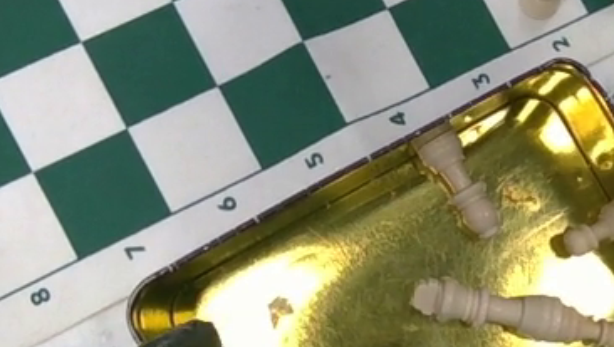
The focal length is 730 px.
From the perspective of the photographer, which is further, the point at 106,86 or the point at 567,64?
the point at 106,86

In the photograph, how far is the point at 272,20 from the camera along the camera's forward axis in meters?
0.298

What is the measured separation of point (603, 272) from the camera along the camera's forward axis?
26.8 cm

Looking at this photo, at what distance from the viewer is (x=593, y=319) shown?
261 mm

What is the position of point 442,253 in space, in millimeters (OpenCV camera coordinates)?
(52, 31, 276)

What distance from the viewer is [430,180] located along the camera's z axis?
281mm

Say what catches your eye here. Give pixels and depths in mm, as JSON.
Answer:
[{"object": "chessboard", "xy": [145, 59], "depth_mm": 300}]

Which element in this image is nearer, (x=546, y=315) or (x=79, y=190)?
(x=546, y=315)

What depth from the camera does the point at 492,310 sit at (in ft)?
0.847

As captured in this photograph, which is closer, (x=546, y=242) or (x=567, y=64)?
(x=567, y=64)

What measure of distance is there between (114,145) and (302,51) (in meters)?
0.079

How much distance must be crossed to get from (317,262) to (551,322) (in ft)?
0.297

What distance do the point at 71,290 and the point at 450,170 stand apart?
146 millimetres

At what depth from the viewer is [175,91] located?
0.975 ft

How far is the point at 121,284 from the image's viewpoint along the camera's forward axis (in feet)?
0.941

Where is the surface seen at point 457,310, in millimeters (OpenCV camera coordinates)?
(54, 50, 258)

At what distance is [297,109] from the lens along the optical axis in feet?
0.956
